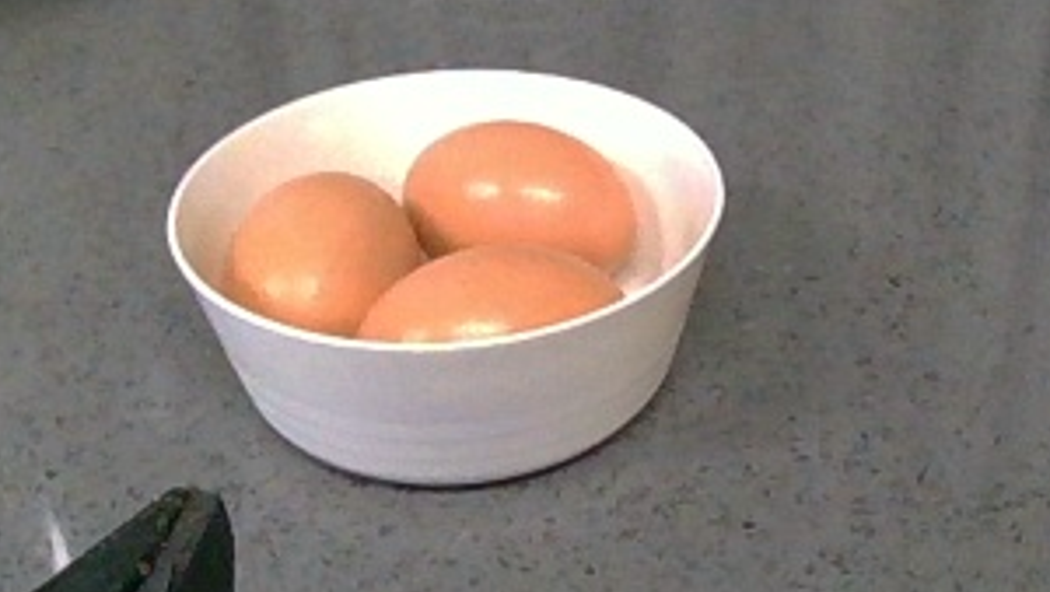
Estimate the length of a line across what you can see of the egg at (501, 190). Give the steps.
Actual span ≈ 5.6 cm
Edge pixels: (408, 179), (637, 206)
Span in the image = √((637 − 408)² + (206 − 179)²) = 231 px
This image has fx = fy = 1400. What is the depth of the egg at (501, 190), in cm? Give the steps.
Depth = focal length × actual span / span in the image = 1400 × 5.6 / 231 = 33.9 cm
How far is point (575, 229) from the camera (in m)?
0.324
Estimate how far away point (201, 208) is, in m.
0.305
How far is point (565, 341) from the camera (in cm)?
26.5
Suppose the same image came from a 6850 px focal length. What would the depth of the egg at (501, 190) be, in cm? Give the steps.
Depth = focal length × actual span / span in the image = 6850 × 5.6 / 231 = 166.1 cm
